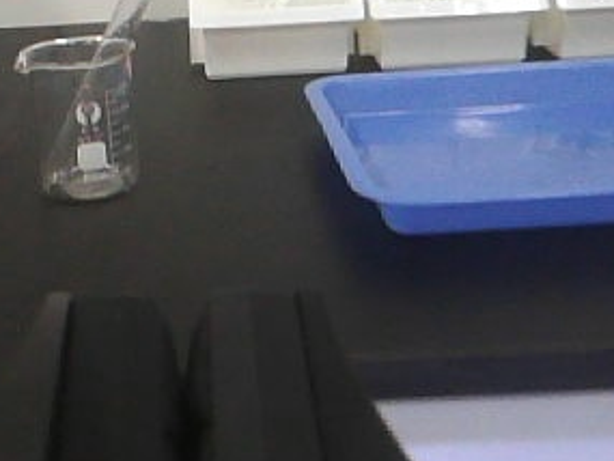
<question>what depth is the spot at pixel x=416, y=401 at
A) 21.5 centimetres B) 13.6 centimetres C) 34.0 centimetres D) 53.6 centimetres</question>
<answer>D)</answer>
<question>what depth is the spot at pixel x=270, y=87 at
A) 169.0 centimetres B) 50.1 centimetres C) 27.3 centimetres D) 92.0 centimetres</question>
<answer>D)</answer>
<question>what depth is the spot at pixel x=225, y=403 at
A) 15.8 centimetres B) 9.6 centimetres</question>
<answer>B)</answer>
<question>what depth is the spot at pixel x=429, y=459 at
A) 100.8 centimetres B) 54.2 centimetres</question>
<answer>B)</answer>
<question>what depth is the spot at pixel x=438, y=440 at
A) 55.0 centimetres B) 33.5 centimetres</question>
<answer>A)</answer>
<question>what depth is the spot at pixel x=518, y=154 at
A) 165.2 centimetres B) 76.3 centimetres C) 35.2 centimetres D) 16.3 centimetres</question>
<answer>B)</answer>
